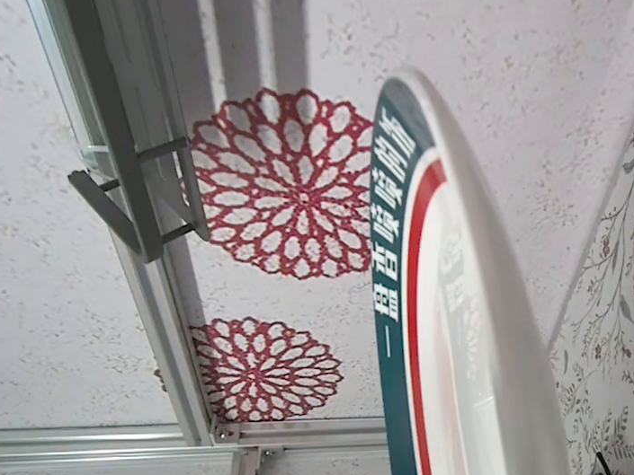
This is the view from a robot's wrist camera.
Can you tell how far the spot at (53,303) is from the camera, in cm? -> About 71.6 cm
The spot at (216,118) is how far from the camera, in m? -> About 0.553 m
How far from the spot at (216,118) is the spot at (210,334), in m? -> About 0.270 m
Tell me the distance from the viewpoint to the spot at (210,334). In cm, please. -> About 74.0 cm
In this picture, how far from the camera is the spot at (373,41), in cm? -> About 49.4 cm
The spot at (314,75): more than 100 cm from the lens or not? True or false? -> False
